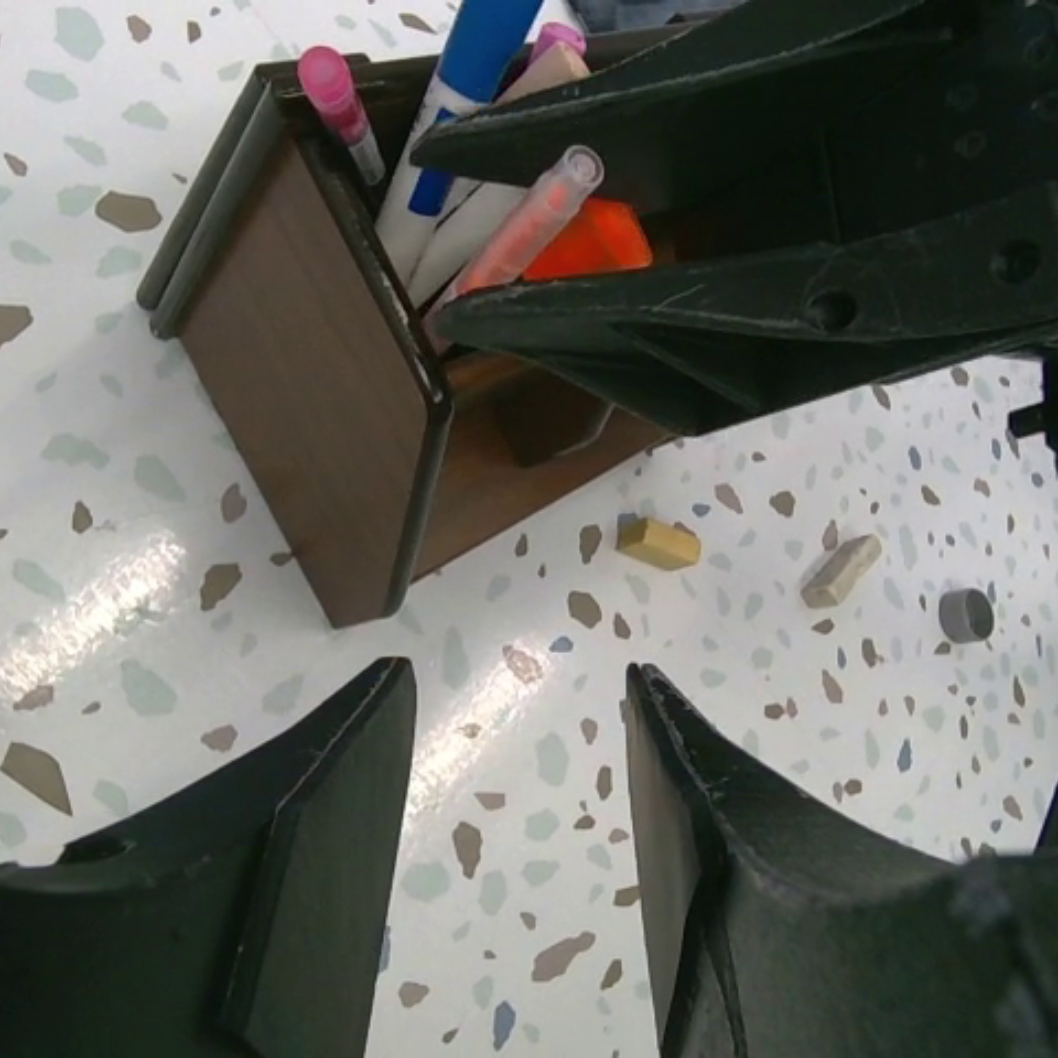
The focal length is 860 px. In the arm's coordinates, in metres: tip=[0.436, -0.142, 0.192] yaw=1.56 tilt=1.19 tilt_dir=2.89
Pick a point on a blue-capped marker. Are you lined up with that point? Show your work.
Blue-capped marker: pixel (450, 89)
Going straight down, the gripper lands at: (270, 732)
Error right in the picture ≈ -0.008 m, after correcting for the viewing angle (in raw pixels, the point is right of the landing spot)
Error up in the picture ≈ 0.143 m
Picture right, in the arm's axes = (cos(yaw), sin(yaw)) = (cos(1.56), sin(1.56)) = (0.011, 1.000)
Picture up, in the arm's axes = (-sin(yaw), cos(yaw)) = (-1.000, 0.011)
Move = error right × picture right + error up × picture up = -0.008 × (0.011, 1.000) + 0.143 × (-1.000, 0.011) = (-0.143, -0.006) m
Target = tip + move = (0.436, -0.142) + (-0.143, -0.006) = (0.293, -0.148) m
Length of the move = √((-0.143)² + (-0.006)²) = 0.143 m
Lined up (within 0.02 m)? 0.143 ≥ 0.02, so no
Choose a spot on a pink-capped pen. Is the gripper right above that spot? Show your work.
Pink-capped pen: pixel (322, 71)
Going straight down, the gripper lands at: (270, 732)
Error right in the picture ≈ -0.040 m, after correcting for the viewing angle (in raw pixels, the point is right of the landing spot)
Error up in the picture ≈ 0.120 m
Picture right, in the arm's axes = (cos(yaw), sin(yaw)) = (cos(1.56), sin(1.56)) = (0.011, 1.000)
Picture up, in the arm's axes = (-sin(yaw), cos(yaw)) = (-1.000, 0.011)
Move = error right × picture right + error up × picture up = -0.040 × (0.011, 1.000) + 0.120 × (-1.000, 0.011) = (-0.120, -0.039) m
Target = tip + move = (0.436, -0.142) + (-0.120, -0.039) = (0.316, -0.181) m
Length of the move = √((-0.120)² + (-0.039)²) = 0.126 m
Lined up (within 0.02 m)? 0.126 ≥ 0.02, so no
